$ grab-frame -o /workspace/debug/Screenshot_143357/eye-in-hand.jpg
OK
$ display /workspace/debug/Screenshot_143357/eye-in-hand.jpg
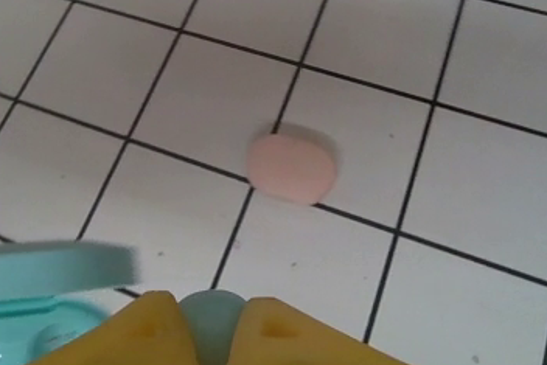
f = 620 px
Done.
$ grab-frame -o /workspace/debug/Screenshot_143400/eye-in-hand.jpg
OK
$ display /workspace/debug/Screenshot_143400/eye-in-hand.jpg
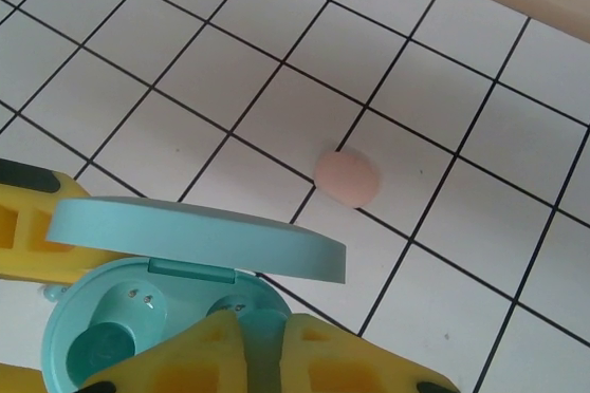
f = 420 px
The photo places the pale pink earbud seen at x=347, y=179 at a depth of 37.6 cm.
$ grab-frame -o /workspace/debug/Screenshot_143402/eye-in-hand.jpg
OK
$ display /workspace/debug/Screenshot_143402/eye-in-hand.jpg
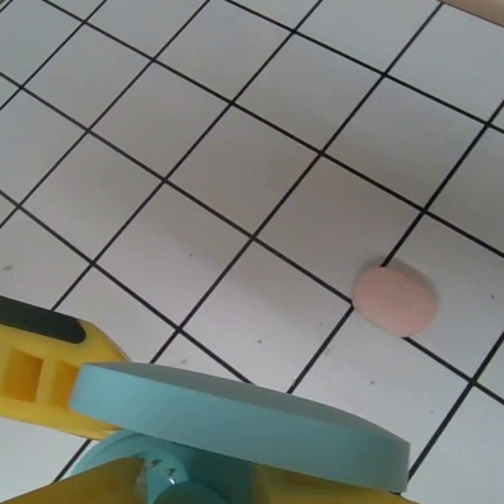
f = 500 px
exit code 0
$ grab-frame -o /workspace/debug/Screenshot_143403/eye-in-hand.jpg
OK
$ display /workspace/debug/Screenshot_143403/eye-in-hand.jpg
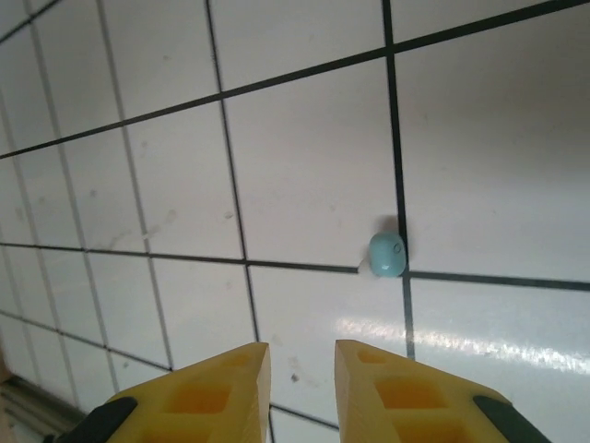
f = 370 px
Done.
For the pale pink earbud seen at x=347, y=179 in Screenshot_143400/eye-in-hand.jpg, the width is 6.1 cm.
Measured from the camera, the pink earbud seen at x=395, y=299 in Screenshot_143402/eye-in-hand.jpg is 37.1 cm away.
